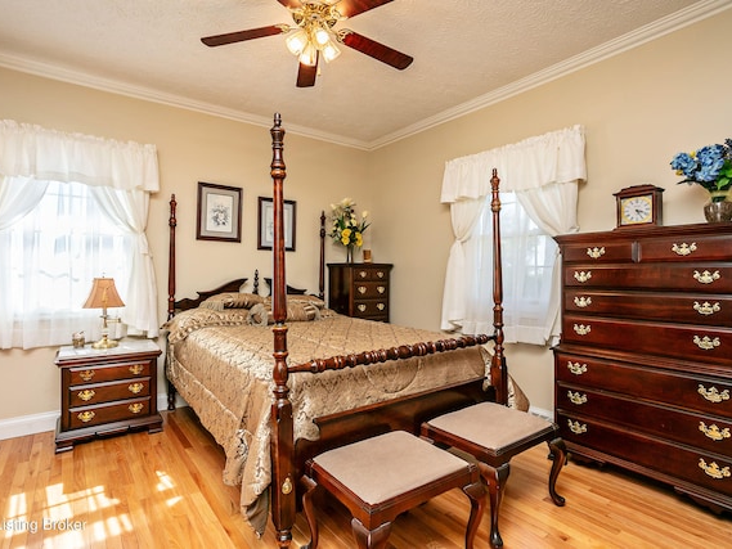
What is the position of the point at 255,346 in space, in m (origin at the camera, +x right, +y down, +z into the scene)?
(-0.67, 0.43, 2.35)

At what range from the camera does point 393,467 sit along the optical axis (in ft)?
5.16

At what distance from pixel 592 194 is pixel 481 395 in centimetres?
174

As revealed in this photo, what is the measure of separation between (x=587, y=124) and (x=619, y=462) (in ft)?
7.72

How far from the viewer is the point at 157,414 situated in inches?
121

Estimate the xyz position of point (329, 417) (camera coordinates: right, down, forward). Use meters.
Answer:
(-0.17, 0.67, 1.84)

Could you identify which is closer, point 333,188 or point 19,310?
point 19,310

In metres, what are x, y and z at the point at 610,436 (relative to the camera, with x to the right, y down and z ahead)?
(1.48, 0.98, 2.44)

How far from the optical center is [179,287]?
363 cm

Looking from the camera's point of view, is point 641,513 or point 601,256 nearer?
point 641,513

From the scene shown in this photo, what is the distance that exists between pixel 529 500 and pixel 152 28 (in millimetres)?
3697

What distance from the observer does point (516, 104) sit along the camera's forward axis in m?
3.47

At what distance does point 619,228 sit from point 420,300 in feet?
7.02

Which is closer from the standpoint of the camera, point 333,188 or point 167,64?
point 167,64

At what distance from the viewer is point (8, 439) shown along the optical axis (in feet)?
9.32

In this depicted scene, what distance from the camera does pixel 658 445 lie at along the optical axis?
2.25 meters

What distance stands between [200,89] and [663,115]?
3554mm

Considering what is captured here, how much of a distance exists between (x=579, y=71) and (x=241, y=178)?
10.2 ft

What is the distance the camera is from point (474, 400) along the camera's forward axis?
2515 millimetres

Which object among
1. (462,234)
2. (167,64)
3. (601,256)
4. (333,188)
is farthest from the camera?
(333,188)

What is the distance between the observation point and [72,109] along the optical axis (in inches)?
123

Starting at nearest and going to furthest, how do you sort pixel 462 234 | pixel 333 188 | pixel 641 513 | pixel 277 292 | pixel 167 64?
pixel 277 292, pixel 641 513, pixel 167 64, pixel 462 234, pixel 333 188

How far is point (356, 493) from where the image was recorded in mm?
1431
